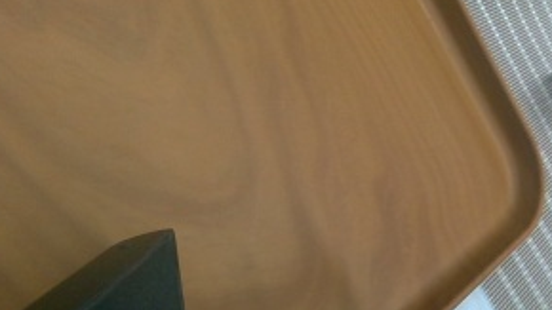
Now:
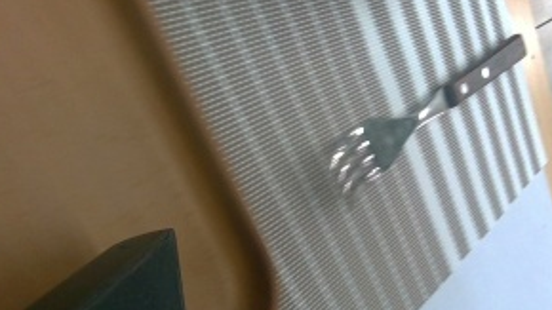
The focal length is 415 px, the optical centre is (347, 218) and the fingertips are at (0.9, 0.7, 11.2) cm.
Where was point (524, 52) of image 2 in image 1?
out of view
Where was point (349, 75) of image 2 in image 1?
[550, 28]
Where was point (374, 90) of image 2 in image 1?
out of view
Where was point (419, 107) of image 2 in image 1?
out of view
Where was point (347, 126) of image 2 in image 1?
out of view
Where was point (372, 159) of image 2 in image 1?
out of view
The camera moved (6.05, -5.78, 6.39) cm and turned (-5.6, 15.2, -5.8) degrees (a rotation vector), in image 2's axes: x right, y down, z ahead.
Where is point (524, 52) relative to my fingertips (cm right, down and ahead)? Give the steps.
Same point in image 1: out of view, so can't triangulate
Depth ≈ 27.4 cm
Right of the camera ≈ 11.8 cm
Down from the camera ≈ -11.1 cm
From the fingertips = (right, down, depth) - fingertips = (11.8, -11.1, 27.4) - (0.9, 0.7, 11.2) = (10.9, -11.8, 16.2) cm
Between the fingers? no
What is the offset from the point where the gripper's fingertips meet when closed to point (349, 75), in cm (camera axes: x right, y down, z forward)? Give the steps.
Same point in image 1: (550, 28)
Lens distortion: small
Without the rotation = (550, 28) rotated by (5.6, -15.2, 5.8) degrees = (451, 13)
Shift in x = 451 - 349 = 102 px
Pixels from centre = 451 - 347 = 104 px
Depth = (focal length · move right - pixels from centre · move ahead) / shift = (415 · 6.05 - 104 · 6.39) / 102 = (2510.75 - 664.56) / 102 = 1846.19 / 102 = 18.1 cm
Right of the camera = (x - centre x) · depth / focal length = (349 - 347) · 18.1 / 415 = 0.1 cm
Down from the camera = (y - centre y) · depth / focal length = (75 - 218) · 18.1 / 415 = -6.2 cm
From the fingertips = (right, down, depth) - fingertips = (0.1, -6.2, 18.1) - (0.9, 0.7, 11.2) = (-0.8, -6.9, 6.9) cm
Between the fingers? no
